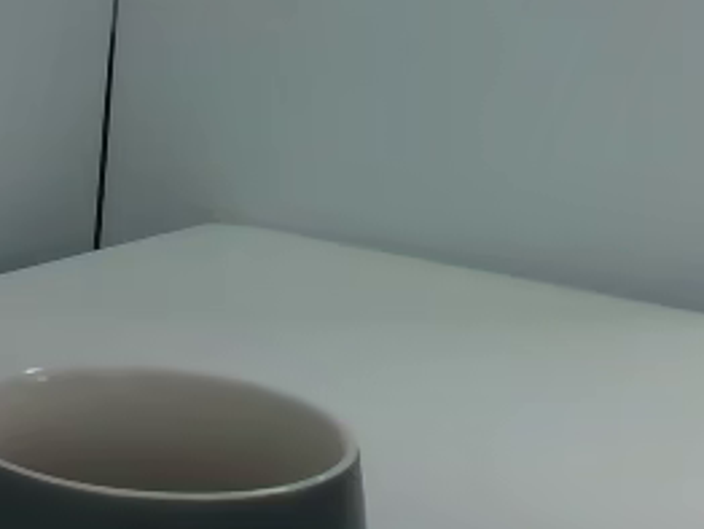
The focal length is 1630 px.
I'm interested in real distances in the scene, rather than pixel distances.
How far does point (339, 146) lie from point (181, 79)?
98 mm

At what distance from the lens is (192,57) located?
91.7 cm

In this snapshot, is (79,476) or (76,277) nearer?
(79,476)

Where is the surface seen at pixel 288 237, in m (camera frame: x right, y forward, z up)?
(-0.036, 0.944, 0.015)

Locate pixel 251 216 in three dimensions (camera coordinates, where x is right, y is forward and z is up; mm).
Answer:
(-57, 933, 27)

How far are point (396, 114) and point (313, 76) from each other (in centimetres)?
5.1

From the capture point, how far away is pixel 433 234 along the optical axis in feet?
2.987

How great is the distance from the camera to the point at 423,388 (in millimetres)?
684

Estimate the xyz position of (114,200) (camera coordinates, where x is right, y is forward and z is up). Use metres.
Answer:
(-0.138, 0.947, 0.037)

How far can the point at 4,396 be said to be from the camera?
1.067 feet

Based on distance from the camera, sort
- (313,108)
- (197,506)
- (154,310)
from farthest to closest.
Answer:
(313,108)
(154,310)
(197,506)

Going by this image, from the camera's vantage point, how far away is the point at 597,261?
893 millimetres

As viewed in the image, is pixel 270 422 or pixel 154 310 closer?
pixel 270 422

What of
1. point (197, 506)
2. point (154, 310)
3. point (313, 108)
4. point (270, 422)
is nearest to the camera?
point (197, 506)

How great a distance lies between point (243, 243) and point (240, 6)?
0.134 metres

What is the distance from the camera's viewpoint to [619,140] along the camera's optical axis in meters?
0.875

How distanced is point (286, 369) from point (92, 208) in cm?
27.0

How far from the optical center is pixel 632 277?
2.921ft

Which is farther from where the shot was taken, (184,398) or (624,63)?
(624,63)

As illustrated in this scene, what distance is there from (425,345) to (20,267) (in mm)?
234

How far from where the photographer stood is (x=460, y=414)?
2.136 feet

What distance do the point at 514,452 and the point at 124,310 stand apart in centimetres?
22.5

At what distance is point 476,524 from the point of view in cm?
53.6
